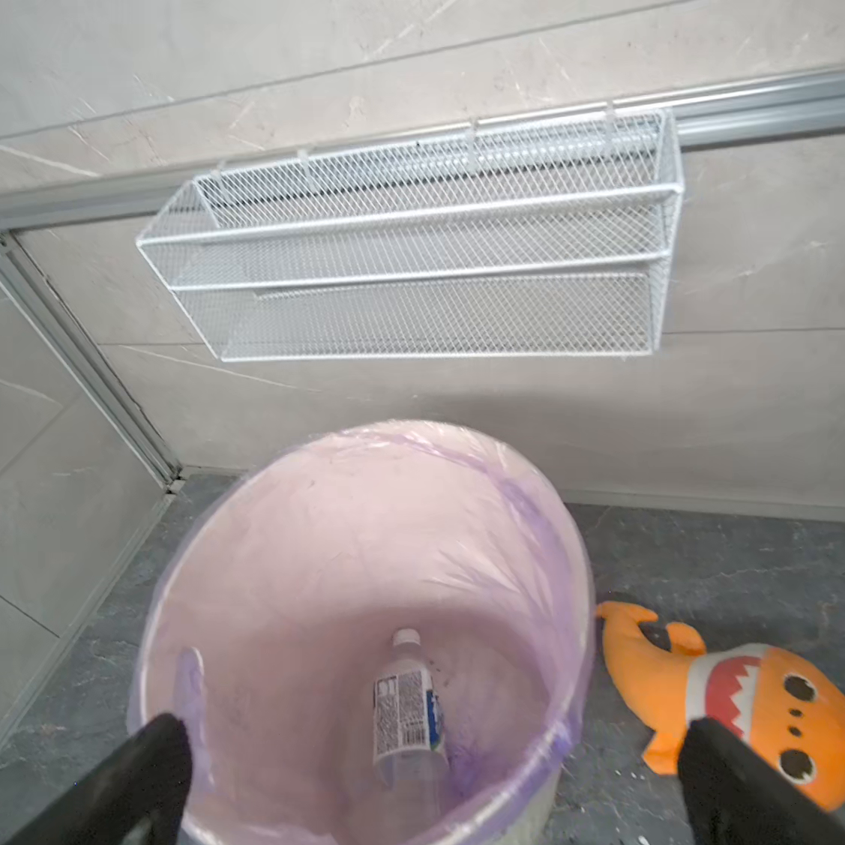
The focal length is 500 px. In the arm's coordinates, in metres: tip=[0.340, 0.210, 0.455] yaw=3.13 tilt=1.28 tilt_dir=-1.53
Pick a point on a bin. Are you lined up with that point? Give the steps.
Bin: at (407, 717)
Spot straight below the gripper: below the picture
Error right in the picture ≈ -0.088 m
Error up in the picture ≈ 0.143 m
Picture right, in the arm's axes = (cos(yaw), sin(yaw)) = (cos(3.13), sin(3.13)) = (-1.000, 0.012)
Picture up, in the arm's axes = (-sin(yaw), cos(yaw)) = (-0.012, -1.000)
Move = error right × picture right + error up × picture up = -0.088 × (-1.000, 0.012) + 0.143 × (-0.012, -1.000) = (0.086, -0.144) m
Goal = tip + move = (0.340, 0.210) + (0.086, -0.144) = (0.426, 0.066) m
Distance to move = √(0.086² + (-0.144)²) = 0.168 m
Lined up (within 0.02 m)? 0.168 ≥ 0.02, so no
